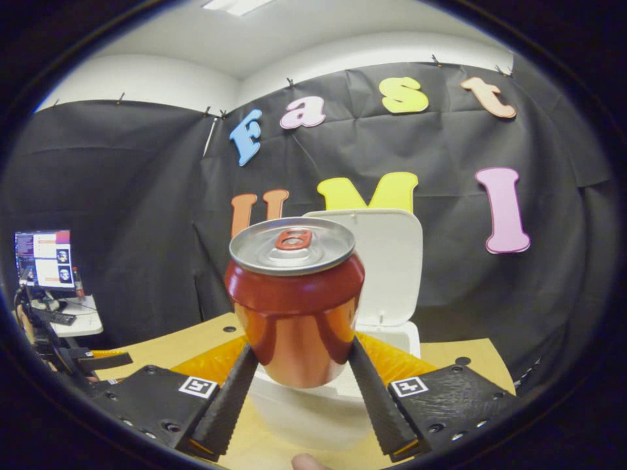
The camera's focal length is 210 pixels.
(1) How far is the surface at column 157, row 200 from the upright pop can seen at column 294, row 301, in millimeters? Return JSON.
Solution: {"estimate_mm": 1135}
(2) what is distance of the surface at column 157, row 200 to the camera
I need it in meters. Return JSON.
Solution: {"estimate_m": 0.84}
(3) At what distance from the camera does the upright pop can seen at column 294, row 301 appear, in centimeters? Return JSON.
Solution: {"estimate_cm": 7}
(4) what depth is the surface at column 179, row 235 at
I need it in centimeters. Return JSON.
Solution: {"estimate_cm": 95}
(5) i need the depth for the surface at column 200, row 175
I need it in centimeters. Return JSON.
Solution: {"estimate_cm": 106}
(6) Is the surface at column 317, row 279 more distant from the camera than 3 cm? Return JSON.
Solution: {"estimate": true}
